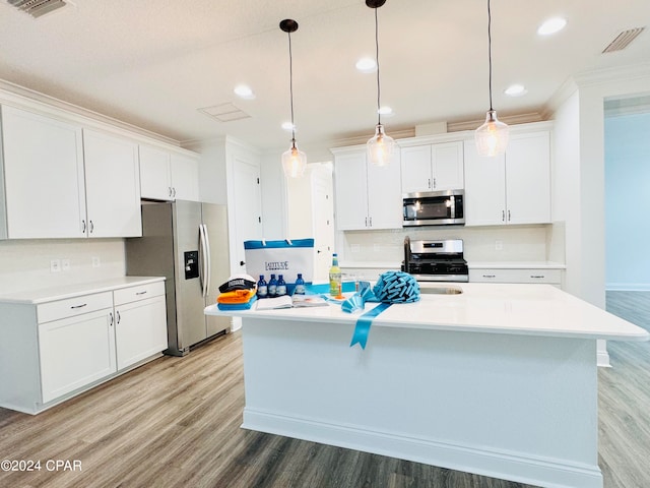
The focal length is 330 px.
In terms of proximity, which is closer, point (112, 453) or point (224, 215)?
point (112, 453)

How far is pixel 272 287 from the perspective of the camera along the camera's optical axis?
217cm

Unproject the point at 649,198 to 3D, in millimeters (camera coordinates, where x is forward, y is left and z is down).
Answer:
(6008, -5976, -832)

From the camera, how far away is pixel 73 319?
2.65 metres

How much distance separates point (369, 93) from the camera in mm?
3117

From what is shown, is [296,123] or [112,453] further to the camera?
[296,123]

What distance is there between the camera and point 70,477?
5.86 ft

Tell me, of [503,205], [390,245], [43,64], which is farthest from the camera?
[390,245]

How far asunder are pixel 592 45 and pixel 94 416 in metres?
4.59

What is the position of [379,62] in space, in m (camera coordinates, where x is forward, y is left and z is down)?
(2.57, -0.43, -1.43)

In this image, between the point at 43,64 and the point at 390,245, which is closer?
the point at 43,64

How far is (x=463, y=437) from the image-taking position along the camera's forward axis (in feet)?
5.70

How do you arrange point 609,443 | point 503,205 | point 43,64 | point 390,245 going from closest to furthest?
point 609,443
point 43,64
point 503,205
point 390,245

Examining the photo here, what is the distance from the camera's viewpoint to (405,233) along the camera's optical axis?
4371mm

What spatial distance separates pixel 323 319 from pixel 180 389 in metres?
1.88

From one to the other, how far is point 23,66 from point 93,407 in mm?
2640

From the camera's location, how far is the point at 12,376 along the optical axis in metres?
2.52

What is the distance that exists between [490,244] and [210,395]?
3528mm

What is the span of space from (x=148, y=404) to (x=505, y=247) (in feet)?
13.4

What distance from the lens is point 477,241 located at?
411 centimetres

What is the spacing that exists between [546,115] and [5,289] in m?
5.61

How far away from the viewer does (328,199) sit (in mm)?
6602

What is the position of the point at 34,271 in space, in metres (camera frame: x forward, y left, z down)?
(2.88, 2.56, 0.25)
